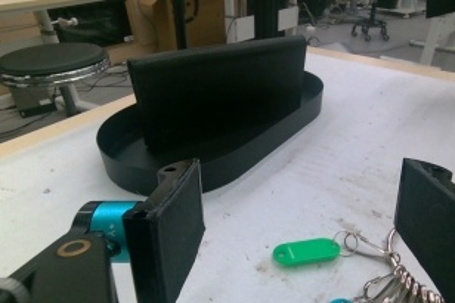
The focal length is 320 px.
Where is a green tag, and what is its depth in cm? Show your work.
Location: (313, 250)
Opposite edges: (273, 256), (341, 247)
Apparent span = sqrt((341 - 273)^2 + (256 - 247)^2) = 69 px
Physical span ≈ 4.8 cm
Distance from the camera = focal length * physical span / apparent span = 320 * 4.8 / 69 = 22.3 cm
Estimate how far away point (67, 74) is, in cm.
92.7
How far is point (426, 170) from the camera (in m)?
0.094
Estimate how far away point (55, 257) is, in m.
0.064
